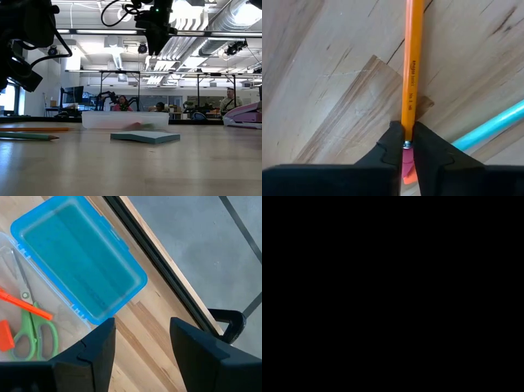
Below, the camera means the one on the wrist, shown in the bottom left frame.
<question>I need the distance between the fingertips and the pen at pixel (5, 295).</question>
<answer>That's about 26.7 cm.</answer>
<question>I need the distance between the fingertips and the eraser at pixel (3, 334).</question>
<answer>That's about 27.6 cm.</answer>
